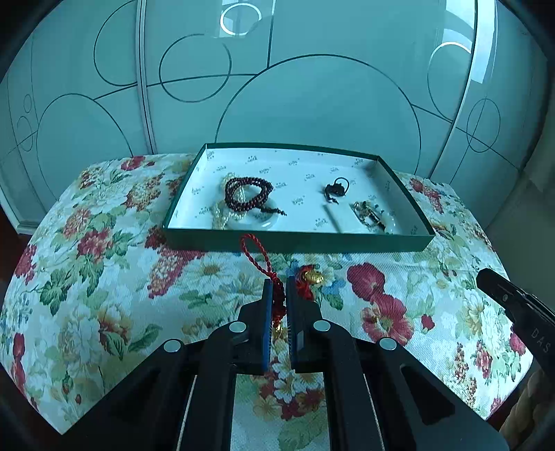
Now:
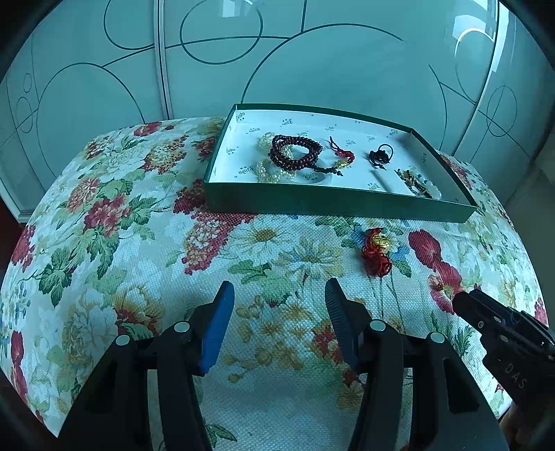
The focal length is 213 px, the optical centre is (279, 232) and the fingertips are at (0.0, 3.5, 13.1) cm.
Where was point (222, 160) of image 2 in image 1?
[187, 201]
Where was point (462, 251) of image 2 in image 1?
[413, 281]
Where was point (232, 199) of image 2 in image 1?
[186, 240]
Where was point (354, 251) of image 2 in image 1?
[286, 285]
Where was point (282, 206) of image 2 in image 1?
[227, 246]
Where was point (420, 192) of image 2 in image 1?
[373, 223]
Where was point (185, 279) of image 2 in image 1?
[148, 301]
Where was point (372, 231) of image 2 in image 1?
[304, 267]
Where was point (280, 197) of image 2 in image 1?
[225, 239]
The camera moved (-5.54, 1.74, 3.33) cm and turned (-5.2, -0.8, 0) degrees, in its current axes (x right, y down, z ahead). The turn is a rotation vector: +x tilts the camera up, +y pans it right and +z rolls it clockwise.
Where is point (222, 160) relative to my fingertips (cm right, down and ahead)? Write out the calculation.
Same point in image 1: (187, 201)
Lens distortion: too large to triangulate
Depth by eye ≈ 22.9 cm
Right of the camera ≈ -6.6 cm
Down from the camera ≈ -8.3 cm
From the fingertips = (right, down, depth) - fingertips = (-6.6, -8.3, 22.9) - (0.0, 3.5, 13.1) = (-6.6, -11.8, 9.8) cm
Between the fingers? no
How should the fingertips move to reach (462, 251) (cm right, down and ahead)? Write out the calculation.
Same point in image 1: (413, 281)
Lens distortion: too large to triangulate
Depth by eye ≈ 18.6 cm
Right of the camera ≈ 22.1 cm
Down from the camera ≈ 2.4 cm
From the fingertips = (right, down, depth) - fingertips = (22.1, 2.4, 18.6) - (0.0, 3.5, 13.1) = (22.1, -1.1, 5.5) cm
Between the fingers? no
